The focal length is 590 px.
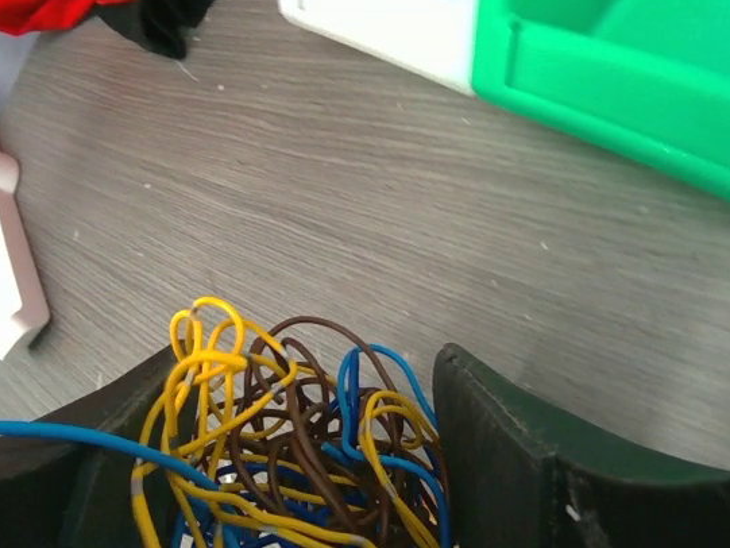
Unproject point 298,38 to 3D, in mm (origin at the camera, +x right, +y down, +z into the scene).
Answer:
(-36, -127, 315)

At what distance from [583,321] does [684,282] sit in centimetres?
3.1

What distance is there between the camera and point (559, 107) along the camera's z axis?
18.6cm

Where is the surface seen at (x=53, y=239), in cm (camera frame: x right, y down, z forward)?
(-21.4, -2.4, 38.6)

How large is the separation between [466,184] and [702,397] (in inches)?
4.31

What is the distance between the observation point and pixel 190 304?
293 mm

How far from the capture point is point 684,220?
0.19 metres

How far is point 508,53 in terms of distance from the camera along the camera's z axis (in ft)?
0.62

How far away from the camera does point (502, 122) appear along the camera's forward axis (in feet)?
0.77

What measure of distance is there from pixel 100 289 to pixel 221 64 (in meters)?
0.15

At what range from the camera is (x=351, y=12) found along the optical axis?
244 millimetres

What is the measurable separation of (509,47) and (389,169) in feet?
0.26

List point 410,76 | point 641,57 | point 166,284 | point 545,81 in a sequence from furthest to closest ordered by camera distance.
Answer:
point 166,284 > point 410,76 > point 545,81 > point 641,57

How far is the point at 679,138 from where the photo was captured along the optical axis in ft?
0.53

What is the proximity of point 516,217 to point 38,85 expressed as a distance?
444 mm

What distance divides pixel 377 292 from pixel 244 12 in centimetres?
21.4

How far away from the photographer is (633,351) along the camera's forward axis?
184 mm

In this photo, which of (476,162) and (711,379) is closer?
(711,379)

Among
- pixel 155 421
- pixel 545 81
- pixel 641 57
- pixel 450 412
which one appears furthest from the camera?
pixel 545 81

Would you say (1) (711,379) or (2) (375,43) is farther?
(2) (375,43)

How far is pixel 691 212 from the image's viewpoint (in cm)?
18.9

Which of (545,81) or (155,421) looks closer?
(155,421)

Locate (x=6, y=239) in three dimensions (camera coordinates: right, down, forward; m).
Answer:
(-0.248, -0.024, 0.385)
